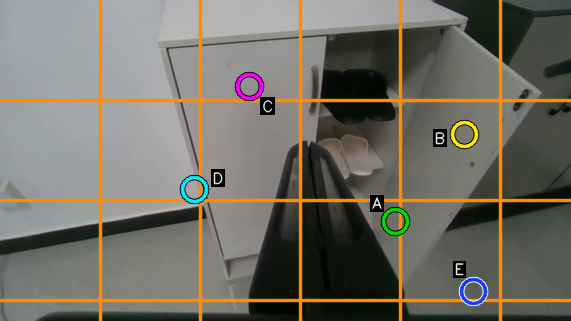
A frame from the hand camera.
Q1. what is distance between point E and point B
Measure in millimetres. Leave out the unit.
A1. 694

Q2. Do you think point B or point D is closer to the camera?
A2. point B

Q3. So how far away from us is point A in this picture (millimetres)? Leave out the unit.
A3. 782

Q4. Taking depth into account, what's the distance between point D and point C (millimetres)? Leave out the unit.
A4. 594

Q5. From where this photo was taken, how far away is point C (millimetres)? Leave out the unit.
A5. 462

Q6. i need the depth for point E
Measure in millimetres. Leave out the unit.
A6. 938

